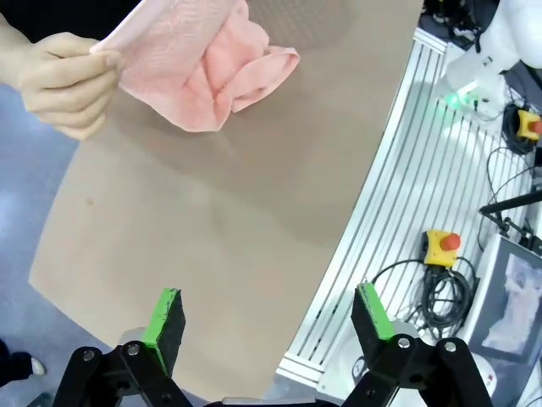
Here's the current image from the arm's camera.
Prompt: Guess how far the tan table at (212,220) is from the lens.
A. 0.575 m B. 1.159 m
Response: A

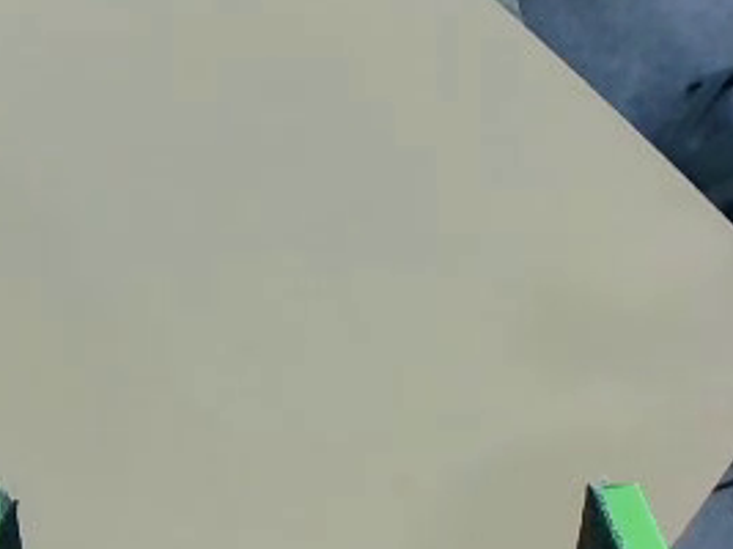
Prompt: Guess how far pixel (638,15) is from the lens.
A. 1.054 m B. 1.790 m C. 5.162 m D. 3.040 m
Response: B

